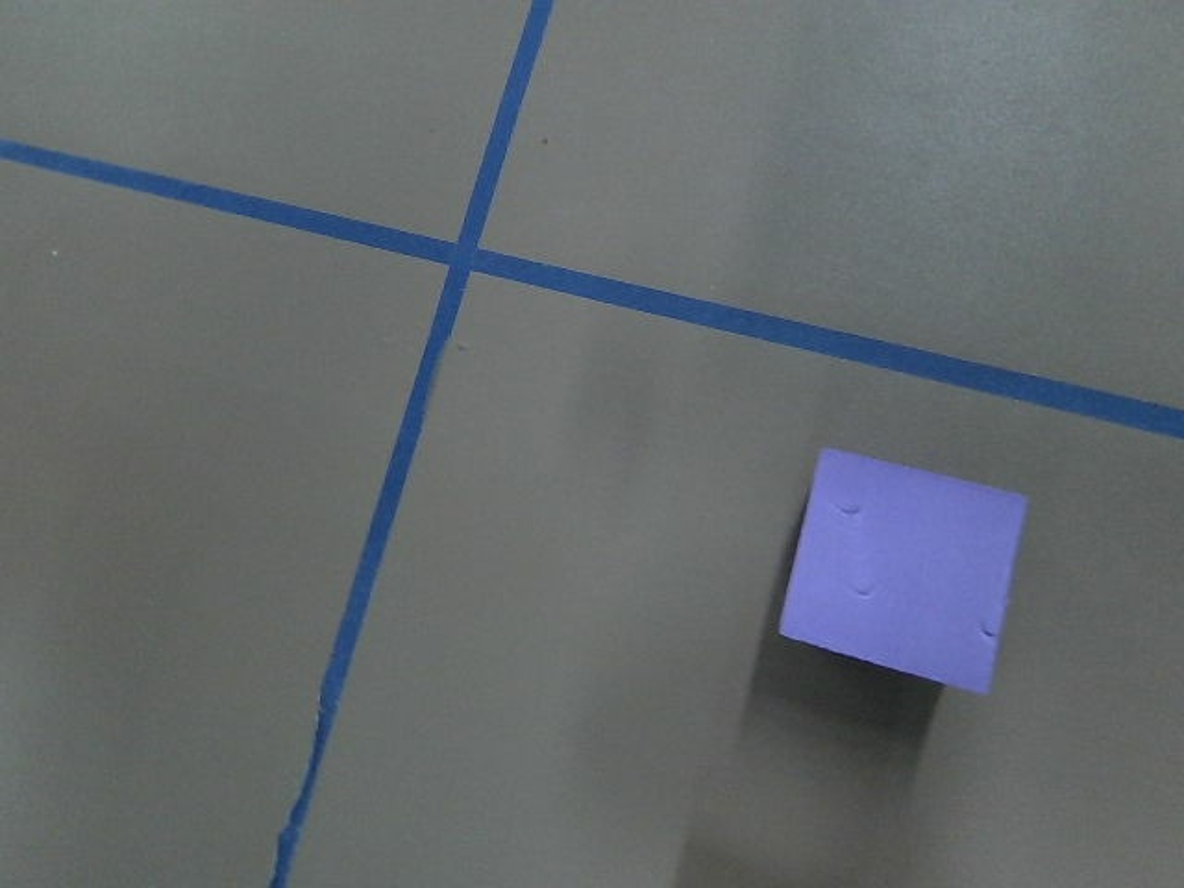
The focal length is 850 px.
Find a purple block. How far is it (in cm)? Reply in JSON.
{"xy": [907, 550], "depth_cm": 25.9}
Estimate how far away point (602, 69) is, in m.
0.37
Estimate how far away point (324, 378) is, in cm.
38.1
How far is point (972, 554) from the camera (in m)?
0.26
